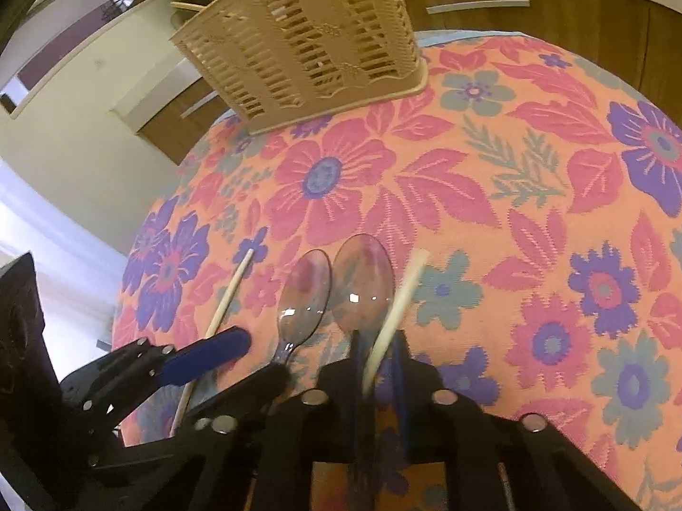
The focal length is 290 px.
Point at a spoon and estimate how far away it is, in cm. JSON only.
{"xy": [302, 302], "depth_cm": 15.5}
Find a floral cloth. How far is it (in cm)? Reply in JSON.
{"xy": [585, 291], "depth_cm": 11.2}
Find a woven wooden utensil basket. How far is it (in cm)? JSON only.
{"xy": [305, 40], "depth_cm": 16.2}
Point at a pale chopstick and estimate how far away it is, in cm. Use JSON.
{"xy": [226, 302], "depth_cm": 17.8}
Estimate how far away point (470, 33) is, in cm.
22.8
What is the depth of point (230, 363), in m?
0.160
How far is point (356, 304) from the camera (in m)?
0.143
